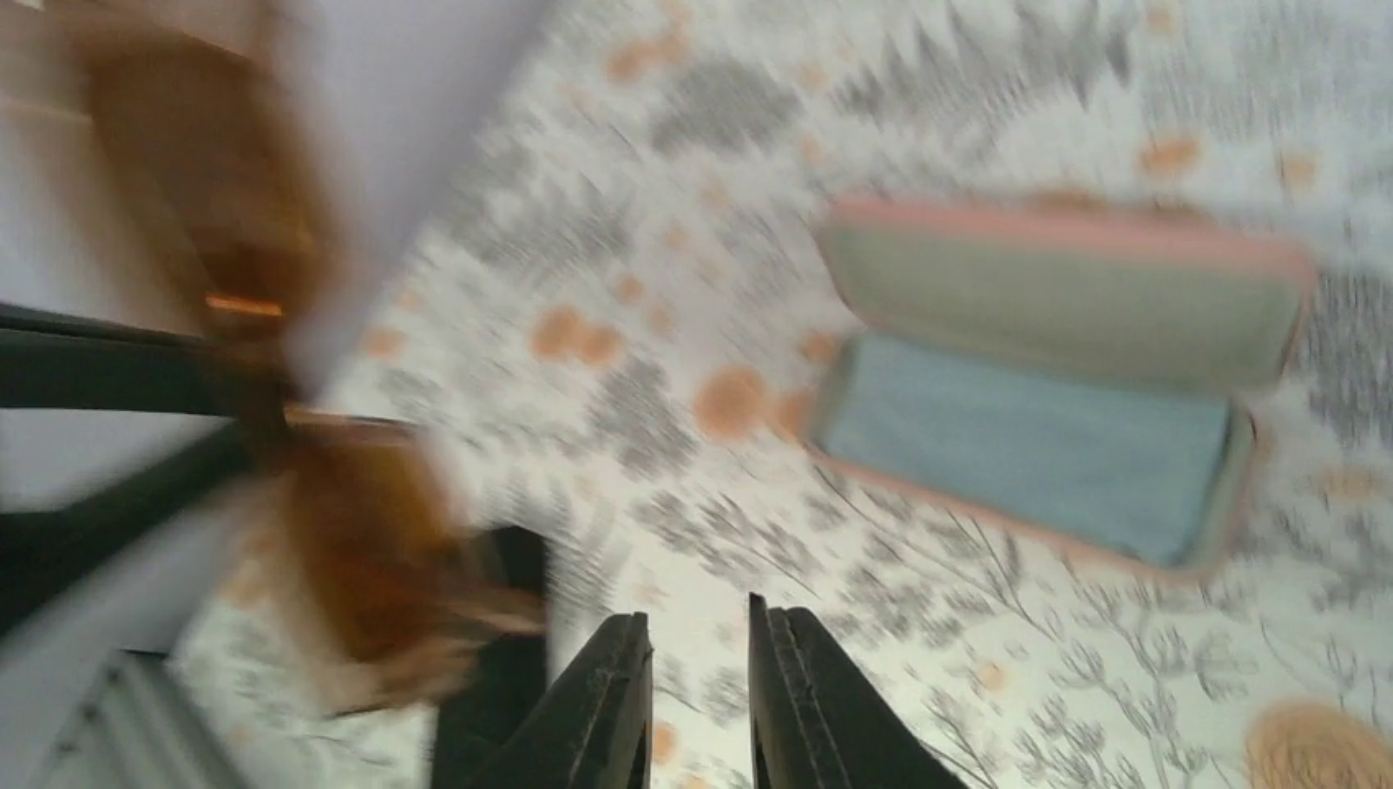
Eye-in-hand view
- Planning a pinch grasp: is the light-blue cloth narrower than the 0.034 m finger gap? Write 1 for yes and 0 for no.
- 0
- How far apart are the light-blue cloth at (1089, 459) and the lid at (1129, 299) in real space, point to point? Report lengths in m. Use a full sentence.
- The light-blue cloth at (1089, 459) and the lid at (1129, 299) sit about 0.069 m from each other.
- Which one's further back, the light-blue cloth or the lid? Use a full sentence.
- Of the pair the light-blue cloth and the lid, the one farther out is the light-blue cloth.
